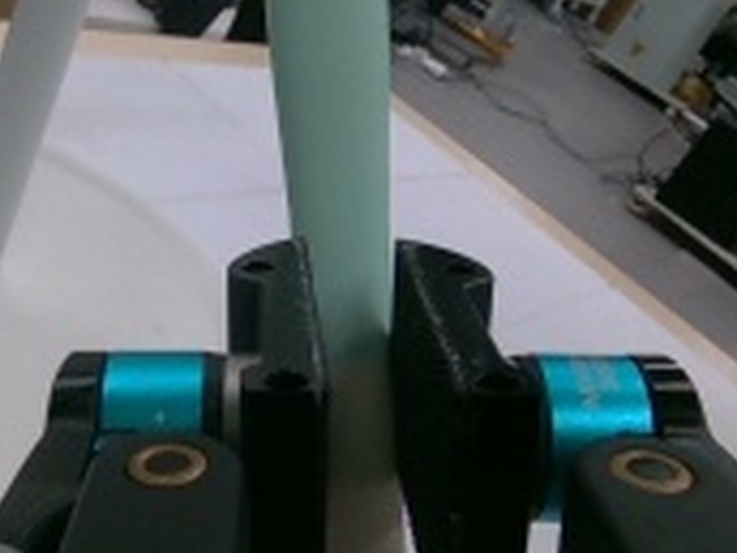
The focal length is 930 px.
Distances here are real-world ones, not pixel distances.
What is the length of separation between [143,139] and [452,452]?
40.5 centimetres

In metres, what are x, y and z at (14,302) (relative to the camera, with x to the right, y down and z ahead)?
(-0.116, 0.008, 0.292)

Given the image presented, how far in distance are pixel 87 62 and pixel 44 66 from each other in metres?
0.258

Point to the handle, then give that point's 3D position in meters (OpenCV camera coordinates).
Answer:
(327, 27), at (-0.005, -0.030, 0.114)

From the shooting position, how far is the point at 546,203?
2.734 m

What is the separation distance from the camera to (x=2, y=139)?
0.261 meters

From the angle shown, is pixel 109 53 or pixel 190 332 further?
pixel 109 53

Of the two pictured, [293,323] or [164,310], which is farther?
[164,310]

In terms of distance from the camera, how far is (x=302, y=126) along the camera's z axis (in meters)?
0.105

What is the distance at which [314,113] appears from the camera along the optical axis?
106 mm

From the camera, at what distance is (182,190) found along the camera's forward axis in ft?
1.421

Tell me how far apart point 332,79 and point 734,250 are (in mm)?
3120

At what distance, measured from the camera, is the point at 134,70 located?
51.6 cm

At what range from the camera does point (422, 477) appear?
8.5 cm

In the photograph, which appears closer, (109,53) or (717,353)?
(109,53)

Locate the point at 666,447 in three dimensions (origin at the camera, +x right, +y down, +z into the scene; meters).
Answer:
(0.023, 0.013, 0.075)

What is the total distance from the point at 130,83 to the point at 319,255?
434 mm

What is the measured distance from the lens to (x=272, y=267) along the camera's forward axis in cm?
9.5
